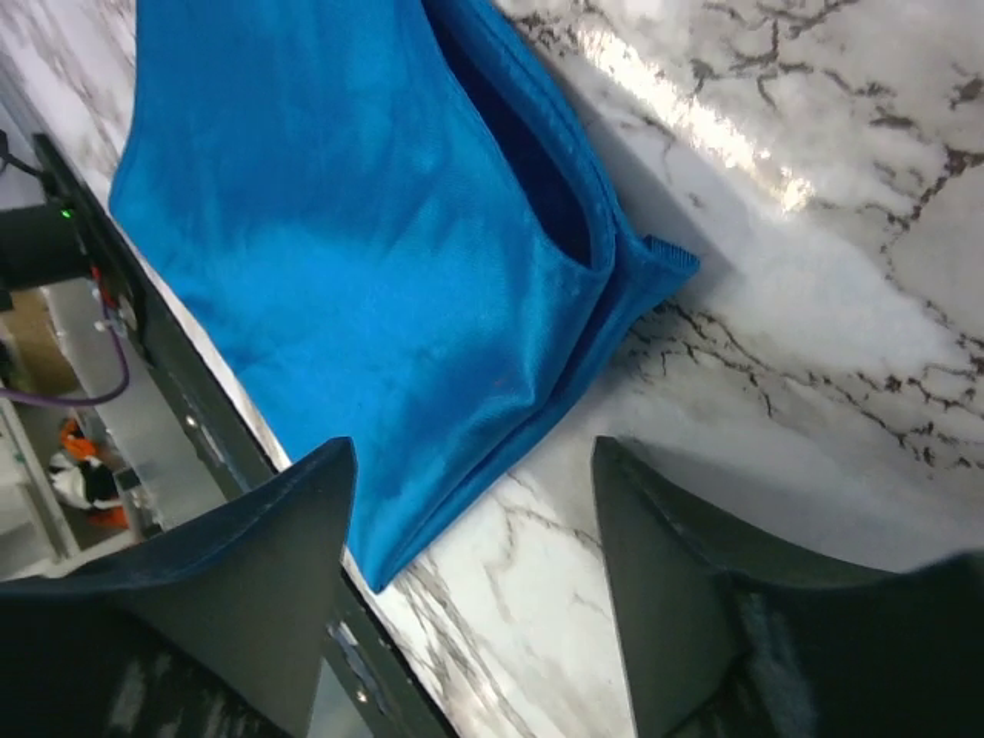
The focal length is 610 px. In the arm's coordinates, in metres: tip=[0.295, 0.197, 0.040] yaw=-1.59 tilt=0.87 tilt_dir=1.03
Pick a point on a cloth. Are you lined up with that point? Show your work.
Cloth: pixel (363, 185)
Spot straight below the gripper: (495, 438)
Gap right in the picture ≈ -0.068 m
Gap up in the picture ≈ 0.053 m
Picture right, in the arm's axes = (cos(yaw), sin(yaw)) = (cos(-1.59), sin(-1.59)) = (-0.019, -1.000)
Picture up, in the arm's axes = (-sin(yaw), cos(yaw)) = (1.000, -0.019)
Move = gap right · picture right + gap up · picture up = -0.068 · (-0.019, -1.000) + 0.053 · (1.000, -0.019) = (0.054, 0.067) m
Target = tip + move = (0.295, 0.197) + (0.054, 0.067) = (0.349, 0.264) m
Distance to move = √(0.054² + 0.067²) = 0.086 m
Lined up (within 0.02 m)? 0.086 ≥ 0.02, so no
